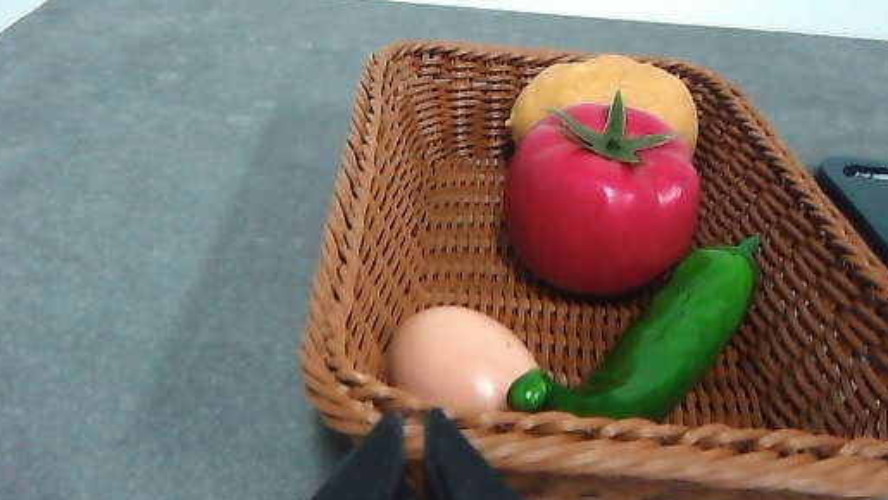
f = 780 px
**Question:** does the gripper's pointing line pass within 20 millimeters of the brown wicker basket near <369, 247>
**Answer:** No

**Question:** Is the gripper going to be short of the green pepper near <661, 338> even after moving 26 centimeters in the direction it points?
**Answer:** No

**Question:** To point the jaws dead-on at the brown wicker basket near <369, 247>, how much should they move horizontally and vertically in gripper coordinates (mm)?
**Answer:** Go 17 millimeters to the left and 28 millimeters down.

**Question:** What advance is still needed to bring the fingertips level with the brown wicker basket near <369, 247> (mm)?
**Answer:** Approx. 159 millimeters.

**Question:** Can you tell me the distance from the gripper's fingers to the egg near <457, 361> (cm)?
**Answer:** It's 12.0 centimeters.

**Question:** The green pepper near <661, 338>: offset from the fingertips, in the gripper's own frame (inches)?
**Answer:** The TCP reaches the green pepper near <661, 338> after a tool-frame translation of 3.4 inches to the right, 2.3 inches down and 5.7 inches forward.

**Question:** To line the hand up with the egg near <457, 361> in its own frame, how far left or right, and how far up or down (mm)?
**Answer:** To line the gripper up with the egg near <457, 361> in its own frame, it should move 12 millimeters to the right and 47 millimeters down.

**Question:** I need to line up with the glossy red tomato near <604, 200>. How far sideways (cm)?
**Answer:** 7.1 centimeters to the right, roughly.

